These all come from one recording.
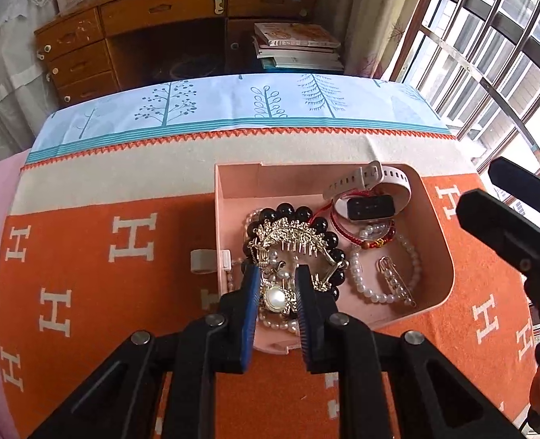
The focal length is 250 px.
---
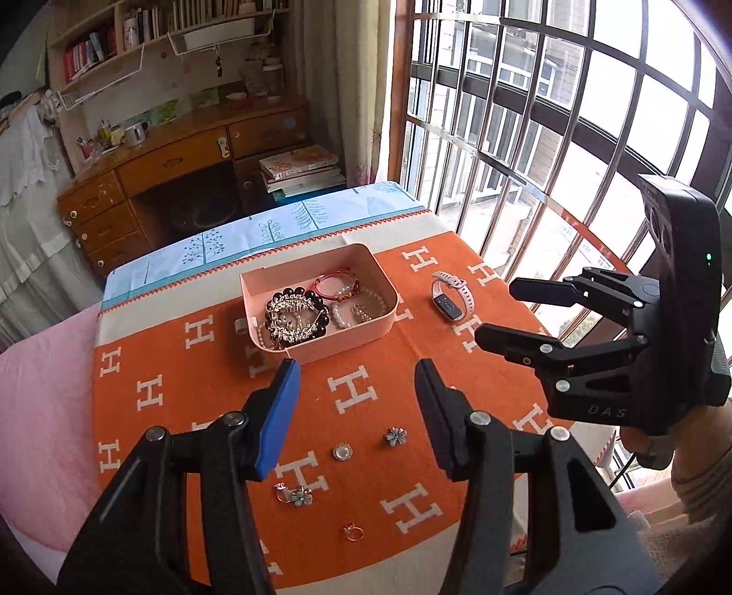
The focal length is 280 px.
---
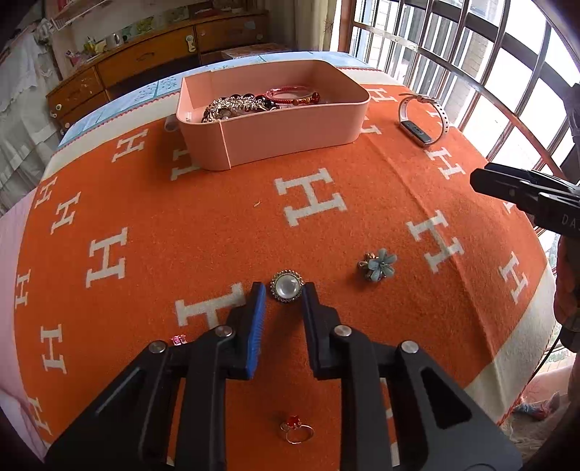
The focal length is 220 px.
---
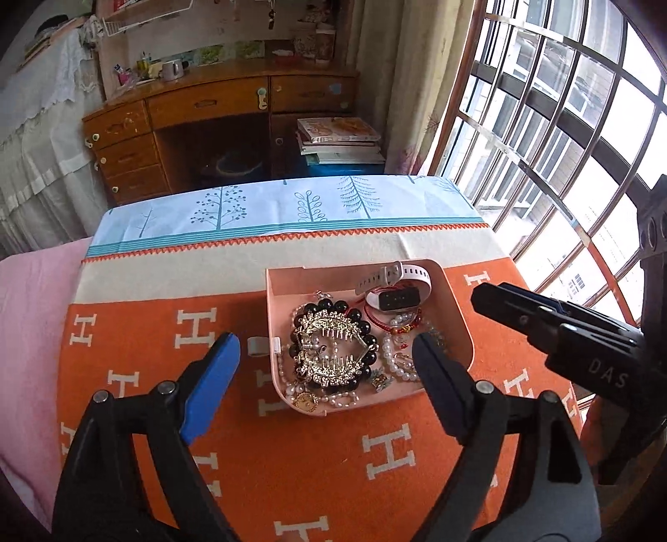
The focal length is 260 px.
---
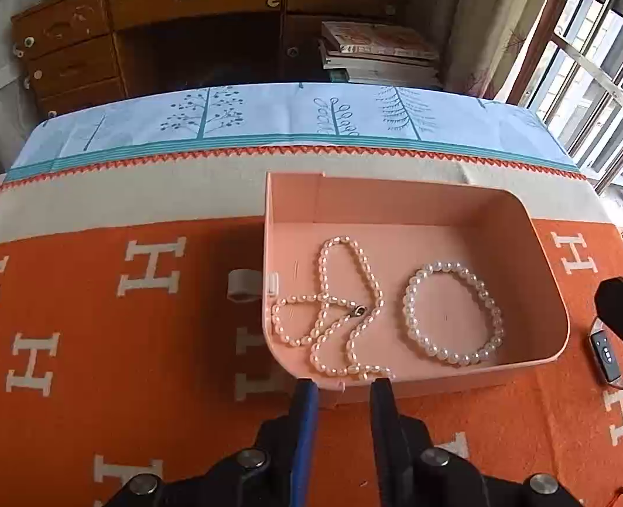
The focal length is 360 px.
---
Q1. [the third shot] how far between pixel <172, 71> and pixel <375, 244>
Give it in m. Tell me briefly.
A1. About 1.183 metres, straight-line.

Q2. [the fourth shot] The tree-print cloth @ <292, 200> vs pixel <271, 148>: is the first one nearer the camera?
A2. Yep

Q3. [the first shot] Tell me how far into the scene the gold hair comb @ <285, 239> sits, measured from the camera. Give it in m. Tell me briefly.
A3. Depth: 0.189 metres.

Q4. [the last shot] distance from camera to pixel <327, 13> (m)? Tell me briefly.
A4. Depth: 0.865 metres.

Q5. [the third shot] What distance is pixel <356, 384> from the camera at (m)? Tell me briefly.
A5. 0.050 metres from the camera.

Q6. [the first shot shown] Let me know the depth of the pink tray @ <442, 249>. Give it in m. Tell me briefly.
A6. Looks like 0.167 metres.

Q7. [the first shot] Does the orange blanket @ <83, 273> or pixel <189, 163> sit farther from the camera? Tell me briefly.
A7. Probably pixel <189, 163>.

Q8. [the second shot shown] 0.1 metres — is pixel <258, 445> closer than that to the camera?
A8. Yep

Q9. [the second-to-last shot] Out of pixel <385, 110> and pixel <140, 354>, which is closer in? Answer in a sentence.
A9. Pixel <140, 354> is closest.

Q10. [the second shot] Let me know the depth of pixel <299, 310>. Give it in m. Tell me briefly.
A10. Close to 0.354 metres.

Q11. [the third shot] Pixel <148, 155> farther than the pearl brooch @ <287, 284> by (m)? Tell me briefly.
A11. Just about 0.065 metres.

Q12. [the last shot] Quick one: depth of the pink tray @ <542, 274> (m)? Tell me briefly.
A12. 0.198 metres, roughly.

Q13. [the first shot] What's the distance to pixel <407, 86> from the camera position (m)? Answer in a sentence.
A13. Its depth is about 0.362 metres.

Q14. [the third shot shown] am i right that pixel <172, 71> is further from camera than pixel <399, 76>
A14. Yep

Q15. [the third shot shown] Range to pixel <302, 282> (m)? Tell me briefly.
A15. Estimated at 0.131 metres.

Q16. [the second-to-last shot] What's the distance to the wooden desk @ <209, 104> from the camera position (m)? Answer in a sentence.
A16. I'd estimate 0.779 metres.

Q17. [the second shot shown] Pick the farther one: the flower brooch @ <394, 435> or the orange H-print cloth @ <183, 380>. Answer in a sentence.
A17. That's the orange H-print cloth.

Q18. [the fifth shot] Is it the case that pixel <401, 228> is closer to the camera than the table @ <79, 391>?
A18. Nope

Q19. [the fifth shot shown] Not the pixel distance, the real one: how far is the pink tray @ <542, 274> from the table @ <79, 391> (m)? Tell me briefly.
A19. Estimated: 0.304 metres.

